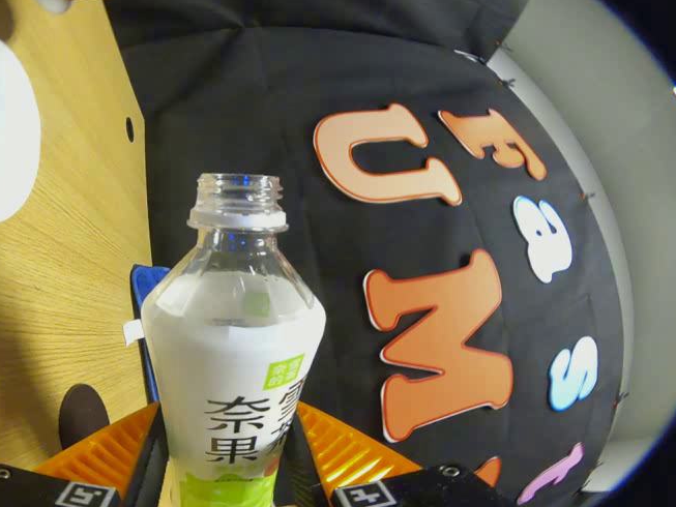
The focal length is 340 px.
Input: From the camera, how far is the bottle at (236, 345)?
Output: 7.9 centimetres.
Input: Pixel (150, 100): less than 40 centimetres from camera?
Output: Nope.
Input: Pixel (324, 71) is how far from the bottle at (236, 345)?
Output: 84.5 centimetres.
